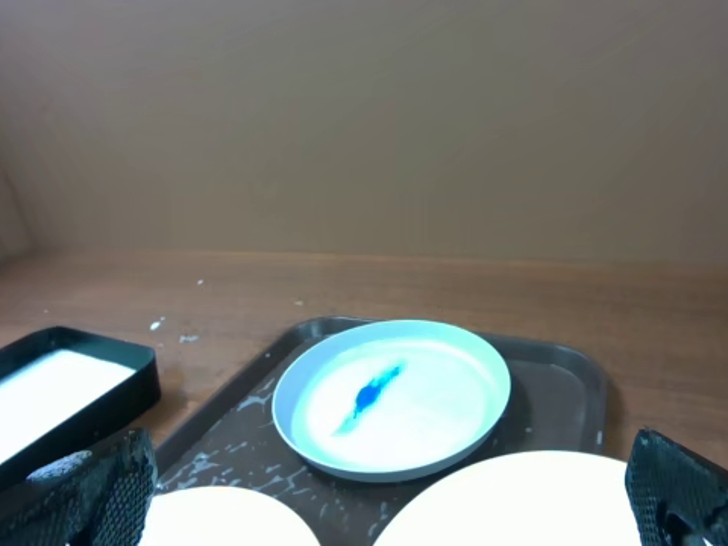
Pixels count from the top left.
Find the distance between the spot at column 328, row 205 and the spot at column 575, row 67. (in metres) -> 0.349 m
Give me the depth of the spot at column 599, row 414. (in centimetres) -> 34.4 cm
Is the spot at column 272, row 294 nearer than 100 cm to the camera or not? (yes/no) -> yes
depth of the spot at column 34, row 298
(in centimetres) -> 73.2 cm
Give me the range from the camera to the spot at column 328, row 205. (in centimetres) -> 68.4 cm
